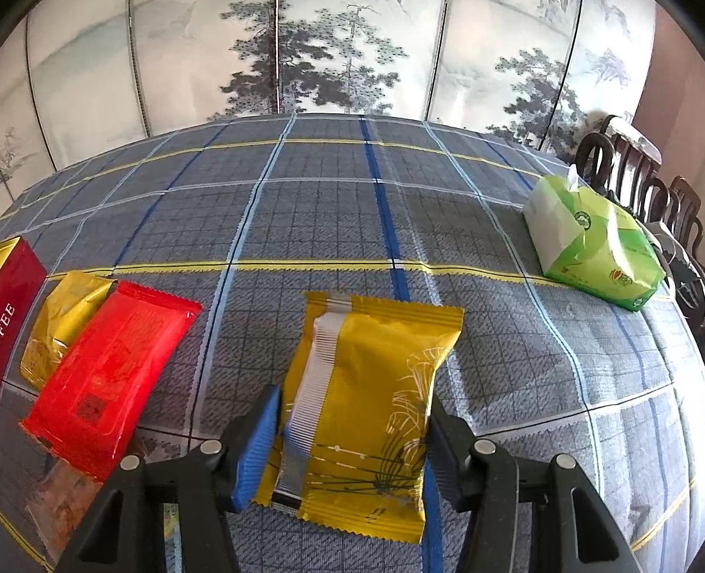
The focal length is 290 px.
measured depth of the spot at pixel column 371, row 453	8.8cm.
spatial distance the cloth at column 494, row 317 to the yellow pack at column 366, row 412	10.7cm.
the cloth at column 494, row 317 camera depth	16.1cm.
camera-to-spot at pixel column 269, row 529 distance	8.2cm.
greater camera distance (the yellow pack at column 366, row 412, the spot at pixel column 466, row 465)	The yellow pack at column 366, row 412.
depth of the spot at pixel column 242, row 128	36.0cm.
